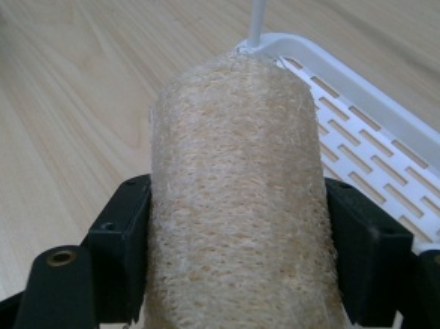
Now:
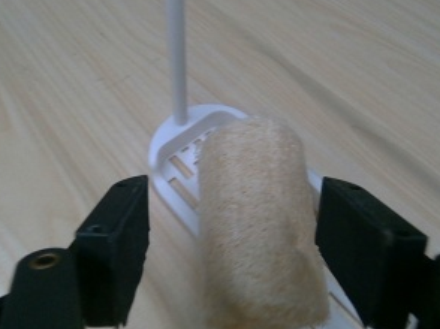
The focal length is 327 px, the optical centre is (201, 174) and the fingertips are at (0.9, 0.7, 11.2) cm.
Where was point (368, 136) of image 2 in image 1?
[422, 69]
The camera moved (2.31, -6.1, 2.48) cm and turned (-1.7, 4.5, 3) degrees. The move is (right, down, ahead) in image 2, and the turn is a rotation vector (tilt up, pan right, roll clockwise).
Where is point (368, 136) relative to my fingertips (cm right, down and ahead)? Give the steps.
In image 1: (422, 69)
Lens distortion: small
Corrected for the turn = (422, 69) rotated by (1.7, -4.5, -3) degrees = (383, 53)
Shift in y = 53 - 136 = -83 px
Pixels from centre = 53 - 174 = -121 px
Depth = (focal length * move down - pixels from centre * move ahead) / shift = (327 * (-6.1) - (-121) * 2.48) / (-83) = (-1994.7 - (-300.08)) / (-83) = -1694.62 / (-83) = 20.4 cm
Right of the camera = (x - centre x) * depth / focal length = (368 - 201) * 20.4 / 327 = 10.4 cm
Down from the camera = (y - centre y) * depth / focal length = (136 - 174) * 20.4 / 327 = -2.4 cm
From the fingertips = (right, down, depth) - fingertips = (10.4, -2.4, 20.4) - (0.9, 0.7, 11.2) = (9.5, -3.1, 9.2) cm
Between the fingers? no
